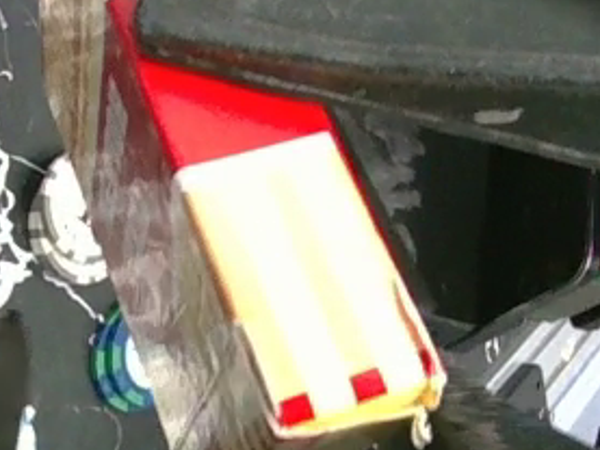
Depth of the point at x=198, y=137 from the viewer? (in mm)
109 mm

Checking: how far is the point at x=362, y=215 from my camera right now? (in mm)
109 mm

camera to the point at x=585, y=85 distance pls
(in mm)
109 mm

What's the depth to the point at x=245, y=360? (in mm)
101 mm

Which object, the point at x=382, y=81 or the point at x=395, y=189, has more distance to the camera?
The point at x=395, y=189

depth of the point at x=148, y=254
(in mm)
127 mm

